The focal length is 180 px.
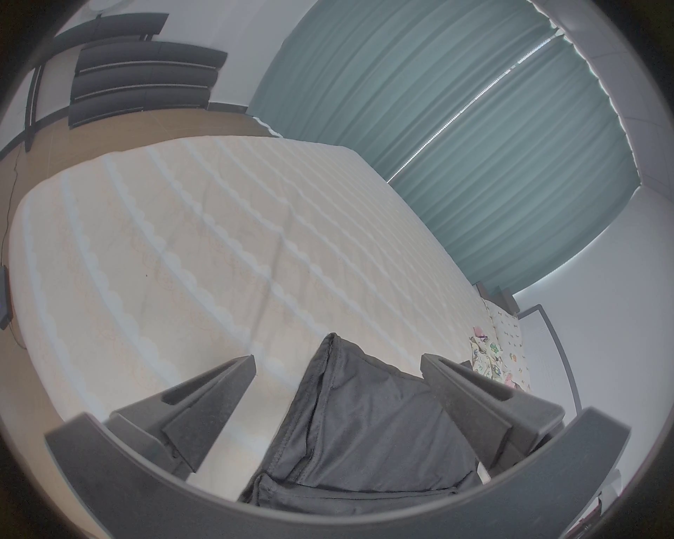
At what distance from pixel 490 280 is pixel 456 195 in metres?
0.953

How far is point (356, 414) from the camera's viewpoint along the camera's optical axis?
0.628ft

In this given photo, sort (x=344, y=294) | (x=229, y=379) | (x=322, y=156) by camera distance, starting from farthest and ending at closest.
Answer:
(x=322, y=156) > (x=344, y=294) > (x=229, y=379)

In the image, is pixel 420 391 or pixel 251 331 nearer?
pixel 251 331

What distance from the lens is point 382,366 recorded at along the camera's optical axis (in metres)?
0.256

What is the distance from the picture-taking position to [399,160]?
1337mm

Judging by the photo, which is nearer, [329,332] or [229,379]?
[229,379]

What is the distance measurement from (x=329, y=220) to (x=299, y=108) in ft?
5.910

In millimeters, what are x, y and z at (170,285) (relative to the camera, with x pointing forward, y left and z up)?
(148, 173, -17)

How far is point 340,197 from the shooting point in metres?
0.520

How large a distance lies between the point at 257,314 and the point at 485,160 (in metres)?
1.755

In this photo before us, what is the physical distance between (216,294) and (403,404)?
0.983 ft

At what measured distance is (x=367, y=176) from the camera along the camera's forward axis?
901 millimetres

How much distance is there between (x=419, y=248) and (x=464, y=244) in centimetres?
108.2

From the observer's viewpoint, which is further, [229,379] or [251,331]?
[251,331]

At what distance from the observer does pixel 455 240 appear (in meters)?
1.468

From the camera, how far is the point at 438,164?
47.99 inches

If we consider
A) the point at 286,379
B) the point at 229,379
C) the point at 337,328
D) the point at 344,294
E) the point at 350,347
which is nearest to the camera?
the point at 229,379

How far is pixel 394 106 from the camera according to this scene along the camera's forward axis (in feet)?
3.667

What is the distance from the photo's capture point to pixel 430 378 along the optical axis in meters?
0.080

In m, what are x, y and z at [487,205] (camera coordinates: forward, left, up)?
(1.198, -1.263, 0.538)

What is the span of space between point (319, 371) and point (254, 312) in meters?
0.107

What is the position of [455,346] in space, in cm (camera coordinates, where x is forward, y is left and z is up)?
(48.9, -37.7, -24.5)
